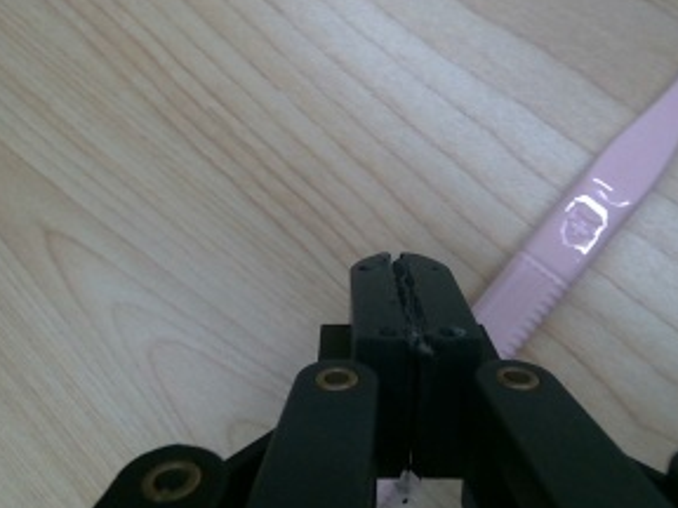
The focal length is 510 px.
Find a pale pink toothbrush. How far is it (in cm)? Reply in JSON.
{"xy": [568, 241], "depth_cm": 10.5}
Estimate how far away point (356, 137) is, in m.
0.119
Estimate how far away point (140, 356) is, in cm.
13.2
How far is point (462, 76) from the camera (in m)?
0.113
